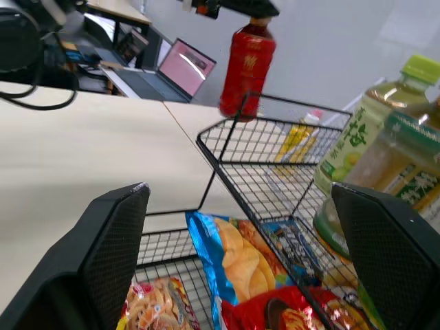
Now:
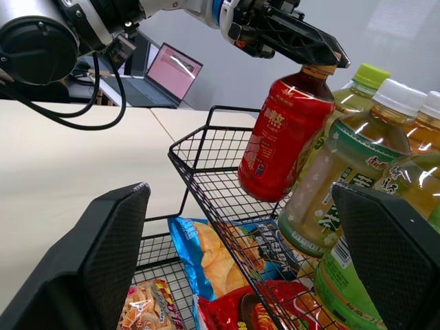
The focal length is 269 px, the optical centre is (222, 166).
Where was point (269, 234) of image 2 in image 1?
[293, 237]
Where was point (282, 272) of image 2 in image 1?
[307, 278]
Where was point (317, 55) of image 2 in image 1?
moved
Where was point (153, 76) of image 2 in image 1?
[165, 72]
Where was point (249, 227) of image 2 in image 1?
[272, 228]
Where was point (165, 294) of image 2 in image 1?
[181, 294]
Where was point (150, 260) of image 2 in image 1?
[164, 256]
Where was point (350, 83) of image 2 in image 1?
[398, 76]
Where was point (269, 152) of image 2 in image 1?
moved
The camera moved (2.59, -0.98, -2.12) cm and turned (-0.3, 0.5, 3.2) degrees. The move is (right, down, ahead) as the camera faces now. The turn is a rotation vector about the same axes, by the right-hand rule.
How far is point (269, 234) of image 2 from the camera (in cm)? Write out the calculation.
Same point in image 1: (293, 237)
Lens distortion: small
With the camera's turn undone = (293, 237) rotated by (0.3, -0.5, -3.2) degrees = (294, 231)
Parallax in x = 294 - 269 = 25 px
Pixels from centre = 294 - 222 = 72 px
Depth = (focal length * move right - pixels from centre * move ahead) / parallax = (269 * 2.59 - 72 * (-2.12)) / 25 = (696.71 - (-152.64)) / 25 = 849.35 / 25 = 34.0 cm
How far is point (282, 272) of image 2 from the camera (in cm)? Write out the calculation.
Same point in image 1: (307, 278)
Lens distortion: small
With the camera's turn undone = (307, 278) rotated by (0.3, -0.5, -3.2) degrees = (310, 271)
Parallax in x = 310 - 282 = 28 px
Pixels from centre = 310 - 222 = 88 px
Depth = (focal length * move right - pixels from centre * move ahead) / parallax = (269 * 2.59 - 88 * (-2.12)) / 28 = (696.71 - (-186.56)) / 28 = 883.27 / 28 = 31.5 cm
